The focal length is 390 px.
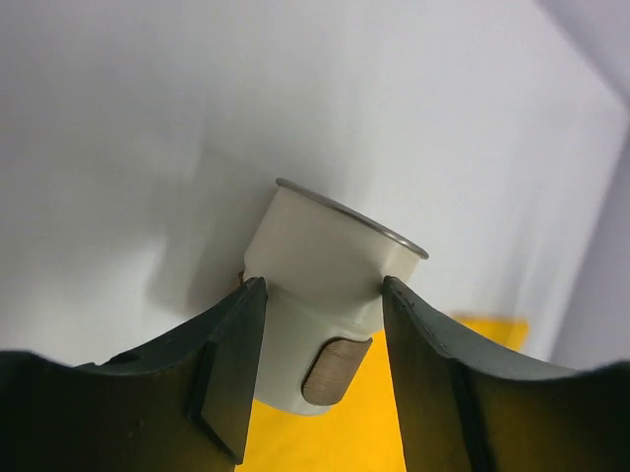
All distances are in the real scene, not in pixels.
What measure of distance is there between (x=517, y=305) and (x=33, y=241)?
543 mm

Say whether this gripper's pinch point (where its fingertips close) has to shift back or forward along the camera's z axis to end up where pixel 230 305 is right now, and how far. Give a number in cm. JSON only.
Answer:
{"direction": "back", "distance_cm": 3.8}

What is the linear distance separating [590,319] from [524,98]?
1.982ft

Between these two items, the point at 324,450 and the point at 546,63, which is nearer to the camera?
the point at 324,450

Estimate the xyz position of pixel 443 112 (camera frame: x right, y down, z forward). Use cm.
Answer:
(8.8, -8.9, 27.4)

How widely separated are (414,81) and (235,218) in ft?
0.48

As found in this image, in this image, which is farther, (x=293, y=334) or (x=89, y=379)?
(x=293, y=334)

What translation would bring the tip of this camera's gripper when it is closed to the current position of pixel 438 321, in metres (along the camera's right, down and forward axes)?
(0.029, 0.002, -0.051)

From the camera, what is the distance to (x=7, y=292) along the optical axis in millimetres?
131

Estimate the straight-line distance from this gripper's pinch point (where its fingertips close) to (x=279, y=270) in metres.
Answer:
0.02

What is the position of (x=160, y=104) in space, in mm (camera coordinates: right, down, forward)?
(-61, -51, 147)

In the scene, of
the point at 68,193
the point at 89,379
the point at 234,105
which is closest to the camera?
the point at 89,379

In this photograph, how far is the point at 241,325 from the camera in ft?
0.36

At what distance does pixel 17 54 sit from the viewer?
0.12 m

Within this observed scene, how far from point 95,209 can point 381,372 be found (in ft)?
0.83

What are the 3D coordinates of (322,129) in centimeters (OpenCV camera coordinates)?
(0.1, -5.7, 20.4)

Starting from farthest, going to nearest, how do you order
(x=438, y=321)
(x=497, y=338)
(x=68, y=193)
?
(x=497, y=338), (x=68, y=193), (x=438, y=321)

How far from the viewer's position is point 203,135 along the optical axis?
161mm

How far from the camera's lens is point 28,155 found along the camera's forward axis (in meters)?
0.12

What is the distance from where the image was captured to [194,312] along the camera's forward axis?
18.3 cm

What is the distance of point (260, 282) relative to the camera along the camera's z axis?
0.14 m

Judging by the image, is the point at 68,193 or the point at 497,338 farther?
the point at 497,338

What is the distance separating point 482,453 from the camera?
62 mm

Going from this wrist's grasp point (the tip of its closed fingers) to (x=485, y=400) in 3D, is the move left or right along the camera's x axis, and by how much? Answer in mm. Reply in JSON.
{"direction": "right", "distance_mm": 23}

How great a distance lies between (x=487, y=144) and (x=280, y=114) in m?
0.22

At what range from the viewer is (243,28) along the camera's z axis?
16.0 centimetres

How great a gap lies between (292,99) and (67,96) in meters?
0.10
